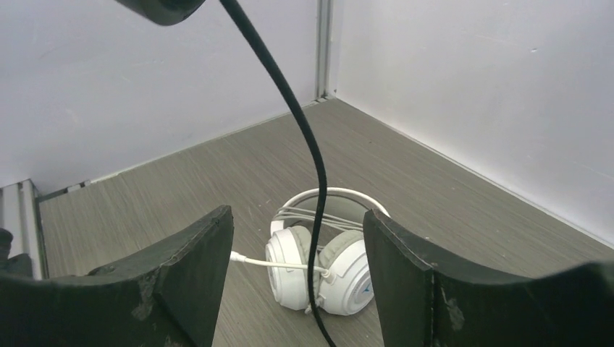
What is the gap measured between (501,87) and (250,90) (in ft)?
1.803

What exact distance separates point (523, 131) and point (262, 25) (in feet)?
1.914

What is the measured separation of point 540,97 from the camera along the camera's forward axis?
0.507m

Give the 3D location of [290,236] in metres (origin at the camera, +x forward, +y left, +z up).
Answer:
(0.374, 0.015, -0.071)

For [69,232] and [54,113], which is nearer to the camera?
[69,232]

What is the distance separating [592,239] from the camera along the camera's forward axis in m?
0.492

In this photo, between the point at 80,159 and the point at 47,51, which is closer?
the point at 47,51

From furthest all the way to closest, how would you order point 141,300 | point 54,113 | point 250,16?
point 250,16
point 54,113
point 141,300

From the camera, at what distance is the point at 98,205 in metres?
0.553

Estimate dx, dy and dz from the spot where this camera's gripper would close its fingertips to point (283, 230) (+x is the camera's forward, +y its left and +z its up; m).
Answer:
(0.243, 0.022, -0.048)

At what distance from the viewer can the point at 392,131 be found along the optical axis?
0.747m

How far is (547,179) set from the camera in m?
0.544

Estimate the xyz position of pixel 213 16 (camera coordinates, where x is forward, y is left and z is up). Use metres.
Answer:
(0.652, 0.189, 0.337)

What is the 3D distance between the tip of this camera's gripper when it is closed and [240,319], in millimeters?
304

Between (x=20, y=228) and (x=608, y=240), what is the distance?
3.131ft

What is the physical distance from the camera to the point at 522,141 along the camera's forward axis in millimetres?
554

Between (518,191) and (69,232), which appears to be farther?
(518,191)

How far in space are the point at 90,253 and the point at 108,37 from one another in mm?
383

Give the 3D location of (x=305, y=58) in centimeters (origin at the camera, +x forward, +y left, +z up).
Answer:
(85.1, -0.7, 32.3)

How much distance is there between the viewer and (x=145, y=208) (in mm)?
548

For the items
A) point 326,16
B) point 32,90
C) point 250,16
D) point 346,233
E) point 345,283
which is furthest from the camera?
point 326,16

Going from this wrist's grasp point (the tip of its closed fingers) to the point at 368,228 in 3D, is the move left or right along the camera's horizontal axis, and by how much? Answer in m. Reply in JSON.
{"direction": "right", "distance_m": 0.032}

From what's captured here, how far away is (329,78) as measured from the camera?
90.0 centimetres

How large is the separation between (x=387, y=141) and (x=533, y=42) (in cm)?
31.2

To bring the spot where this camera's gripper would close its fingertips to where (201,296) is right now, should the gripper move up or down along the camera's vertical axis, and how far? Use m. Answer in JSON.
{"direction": "down", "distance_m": 0.021}

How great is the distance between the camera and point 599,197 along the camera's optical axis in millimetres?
494

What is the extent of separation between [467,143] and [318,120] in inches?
13.33
